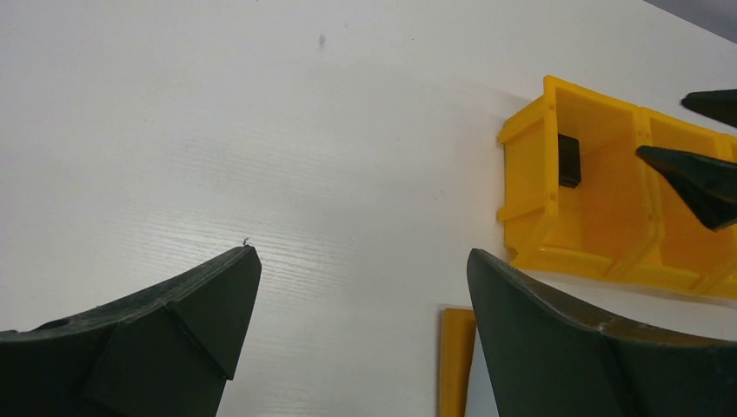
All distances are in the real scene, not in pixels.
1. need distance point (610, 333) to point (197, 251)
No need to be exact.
about 285 millimeters
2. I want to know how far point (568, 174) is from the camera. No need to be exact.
about 406 millimeters
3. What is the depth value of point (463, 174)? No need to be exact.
about 381 millimeters
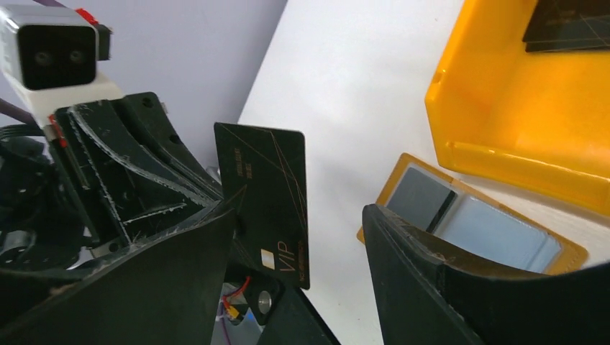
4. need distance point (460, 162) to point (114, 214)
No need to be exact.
about 246 millimeters
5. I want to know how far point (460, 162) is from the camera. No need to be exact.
about 235 millimeters
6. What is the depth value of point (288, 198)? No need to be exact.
about 149 millimeters
